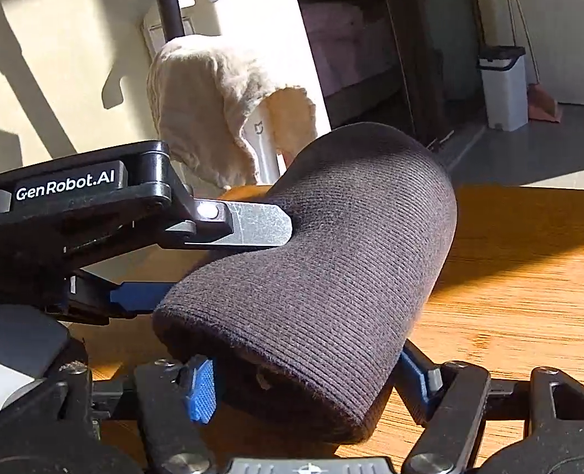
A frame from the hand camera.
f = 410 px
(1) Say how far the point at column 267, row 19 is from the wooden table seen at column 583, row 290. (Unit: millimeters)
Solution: Approximately 809 millimeters.
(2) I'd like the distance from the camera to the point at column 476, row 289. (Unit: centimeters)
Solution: Looks like 21.1 centimeters.
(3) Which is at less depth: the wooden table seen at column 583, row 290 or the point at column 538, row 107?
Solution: The wooden table seen at column 583, row 290 is in front.
